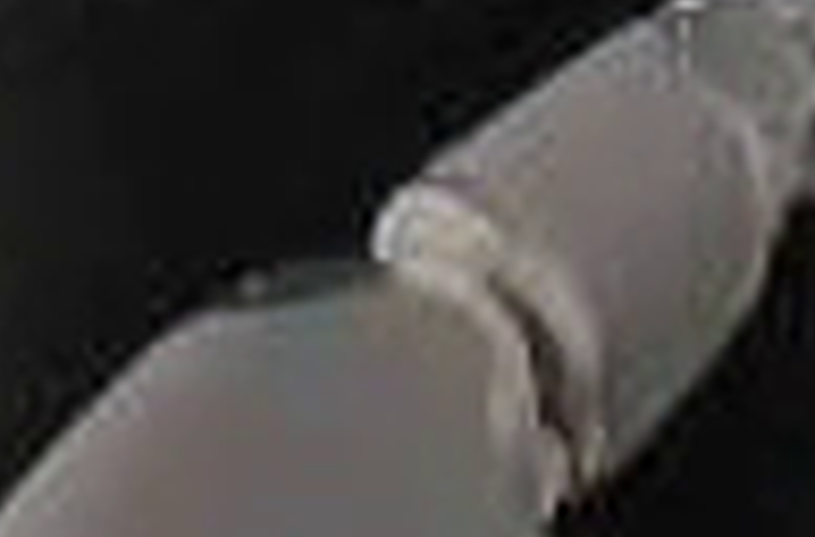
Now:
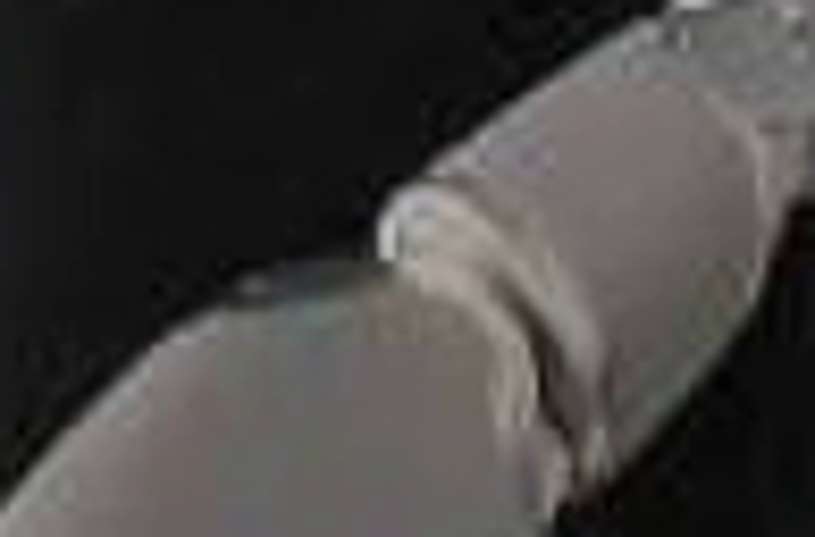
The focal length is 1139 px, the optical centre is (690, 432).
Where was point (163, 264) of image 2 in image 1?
[167, 264]
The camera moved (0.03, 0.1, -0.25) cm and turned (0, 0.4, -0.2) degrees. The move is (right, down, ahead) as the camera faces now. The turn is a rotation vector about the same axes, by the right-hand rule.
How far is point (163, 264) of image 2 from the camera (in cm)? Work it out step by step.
In image 1: (167, 264)
Lens distortion: too large to triangulate
Depth by eye ≈ 104.1 cm
